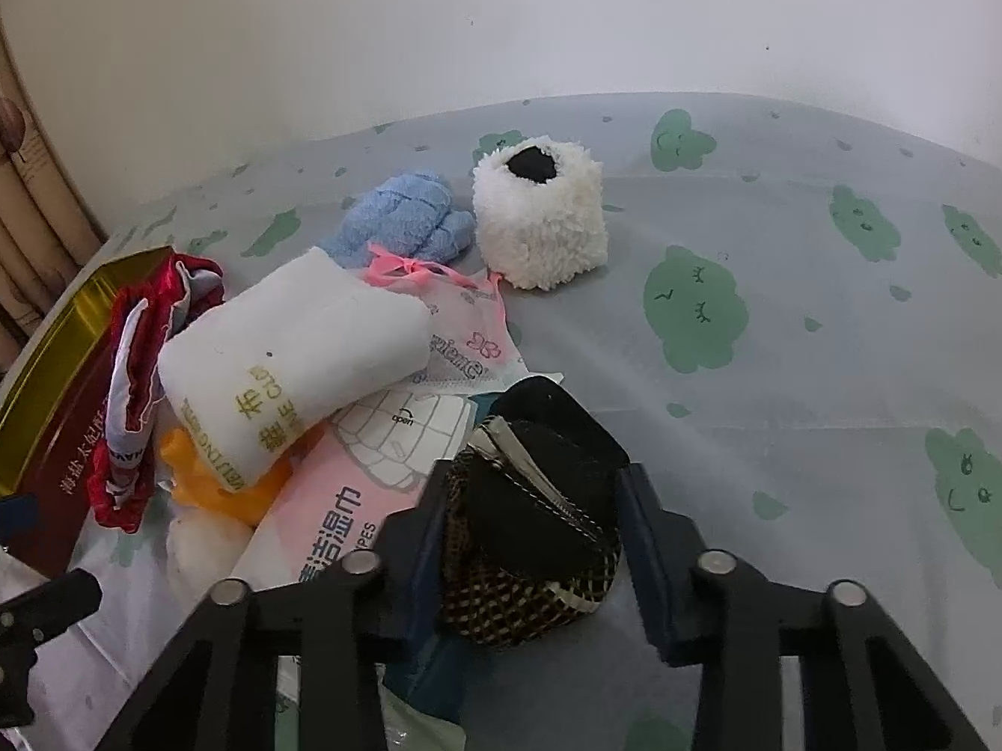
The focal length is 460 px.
<question>If the fluffy white roll seen at (542, 224) and the pink wipes pack were slid sideways until both sat on one line of sight from the camera, which would block the view of the other, the pink wipes pack or the fluffy white roll seen at (542, 224)?</question>
<answer>The pink wipes pack</answer>
<question>If the image were spun a whole turn in its own plane, would the pink wipes pack lie to the left or right of the dark checked pouch?</question>
<answer>Left</answer>
<question>In a pixel editor, which arrow, right or left, would you hold to drag a marker placed on the dark checked pouch over to the pink wipes pack?</question>
<answer>Left</answer>
<question>Which of the image's two halves, right or left, should you print if you want the white towel roll seen at (294, 350) out of the print?</question>
<answer>Right</answer>
<question>With fake shallow focus locked on the nearest part of the scene, which of the dark checked pouch or the fluffy white roll seen at (542, 224) would look crisper?</question>
<answer>The dark checked pouch</answer>
<question>If this photo were rotated 90 degrees counterclockwise, would the fluffy white roll seen at (542, 224) be above or below the white towel roll seen at (294, 350)?</question>
<answer>Above</answer>
